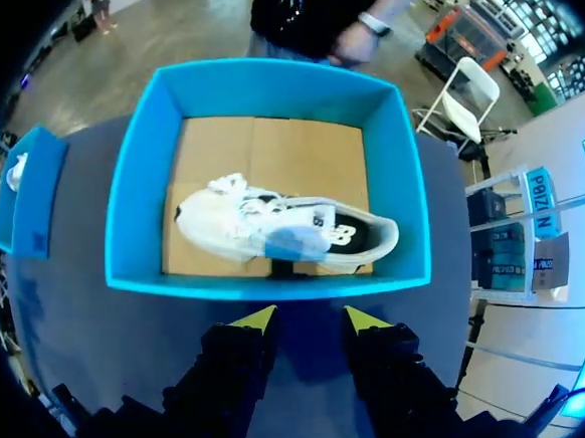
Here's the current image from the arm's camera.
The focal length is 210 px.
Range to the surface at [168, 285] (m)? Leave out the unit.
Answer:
0.176
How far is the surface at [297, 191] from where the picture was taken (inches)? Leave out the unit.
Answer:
13.6
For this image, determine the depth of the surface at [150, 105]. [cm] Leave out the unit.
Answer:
21.5
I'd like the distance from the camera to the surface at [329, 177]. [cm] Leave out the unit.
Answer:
35.8
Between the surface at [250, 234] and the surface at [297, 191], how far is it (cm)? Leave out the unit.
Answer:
14.0
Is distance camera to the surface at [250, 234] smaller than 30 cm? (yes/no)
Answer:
yes
